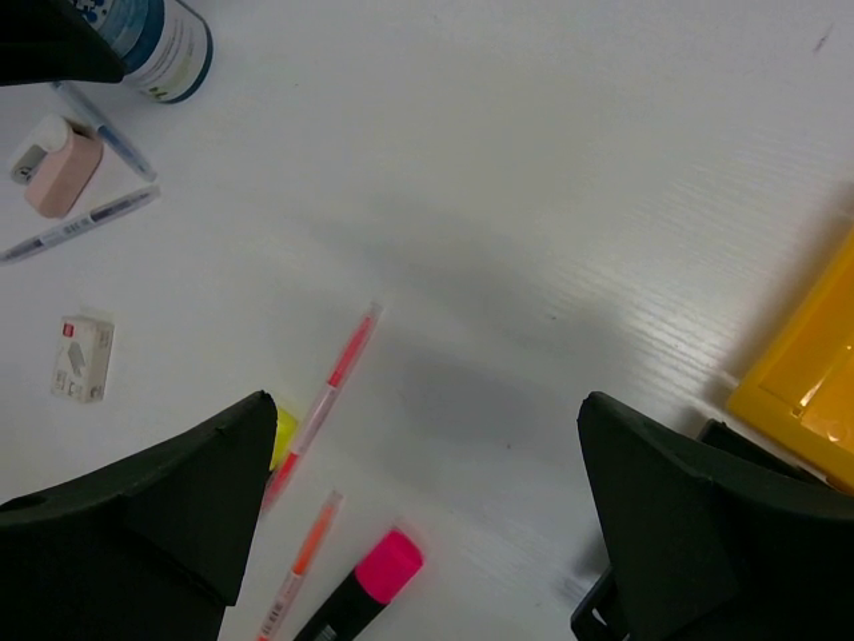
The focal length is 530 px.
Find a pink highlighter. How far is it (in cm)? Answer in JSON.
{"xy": [371, 586], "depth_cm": 29.0}
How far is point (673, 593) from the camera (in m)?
0.093
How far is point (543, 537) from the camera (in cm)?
27.8
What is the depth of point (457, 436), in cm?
29.2
